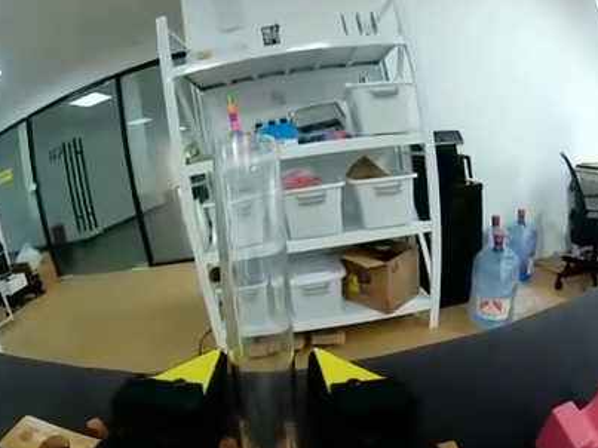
camera range to the spot at column 70, row 144: 295 centimetres.
camera range to the spot at column 113, row 165: 305 centimetres.
range to the spot at column 447, row 34: 162 centimetres.
the spot at column 475, row 337 or the spot at column 126, row 172 in front: The spot at column 475, row 337.
range to the spot at column 76, row 55: 249 centimetres.
viewer distance to the spot at column 487, row 414: 18 centimetres.
dist the spot at column 475, row 337 to the spot at column 70, row 144: 410 centimetres.
